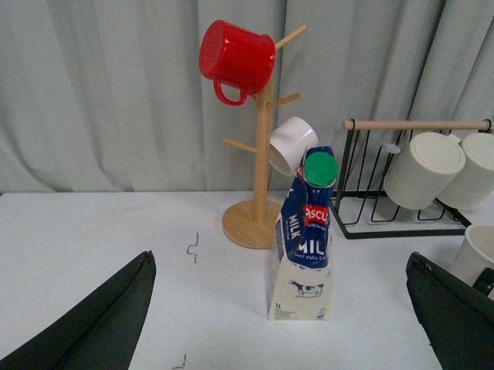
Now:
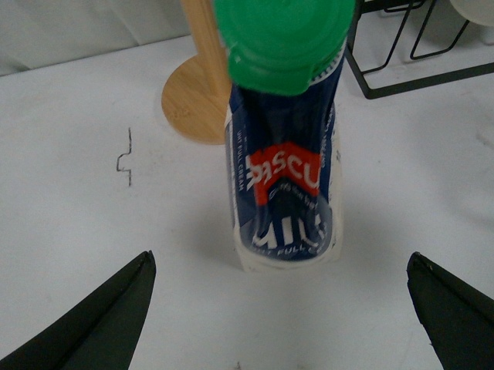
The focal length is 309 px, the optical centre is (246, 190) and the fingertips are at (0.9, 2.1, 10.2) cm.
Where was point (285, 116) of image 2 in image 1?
[317, 195]
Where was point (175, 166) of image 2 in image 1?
[226, 256]
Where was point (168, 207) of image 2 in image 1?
[220, 277]
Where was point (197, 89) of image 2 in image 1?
[245, 218]
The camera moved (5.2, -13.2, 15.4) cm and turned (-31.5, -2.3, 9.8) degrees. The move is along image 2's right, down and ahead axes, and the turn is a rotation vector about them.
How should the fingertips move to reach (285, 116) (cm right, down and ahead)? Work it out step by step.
In image 1: (317, 195)
Lens distortion: small
With the camera's turn undone = (317, 195) rotated by (31.5, 2.3, -9.8) degrees = (327, -10)
Disparity in y = -10 - 116 = -126 px
Pixels from centre = -10 - 190 = -200 px
Depth = (focal length * move down - pixels from centre * move ahead) / disparity = (309 * (-13.2) - (-200) * 15.4) / (-126) = (-4078.8 - (-3080)) / (-126) = -998.8 / (-126) = 7.9 cm
Right of the camera = (x - centre x) * depth / focal length = (285 - 246) * 7.9 / 309 = 1.0 cm
Down from the camera = (y - centre y) * depth / focal length = (116 - 190) * 7.9 / 309 = -1.9 cm
Offset = (right, down, depth) - fingertips = (1.0, -1.9, 7.9) - (0.9, 2.1, 10.2) = (0.1, -4.0, -2.3) cm
Between the fingers? no
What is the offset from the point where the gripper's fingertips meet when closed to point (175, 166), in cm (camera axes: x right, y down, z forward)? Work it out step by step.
In image 1: (226, 256)
Lens distortion: small
With the camera's turn undone = (226, 256) rotated by (31.5, 2.3, -9.8) degrees = (235, 83)
Disparity in y = 83 - 166 = -83 px
Pixels from centre = 83 - 190 = -107 px
Depth = (focal length * move down - pixels from centre * move ahead) / disparity = (309 * (-13.2) - (-107) * 15.4) / (-83) = (-4078.8 - (-1647.8)) / (-83) = -2431 / (-83) = 29.3 cm
Right of the camera = (x - centre x) * depth / focal length = (175 - 246) * 29.3 / 309 = -6.7 cm
Down from the camera = (y - centre y) * depth / focal length = (166 - 190) * 29.3 / 309 = -2.3 cm
Offset = (right, down, depth) - fingertips = (-6.7, -2.3, 29.3) - (0.9, 2.1, 10.2) = (-7.6, -4.4, 19.1) cm
Between the fingers? no
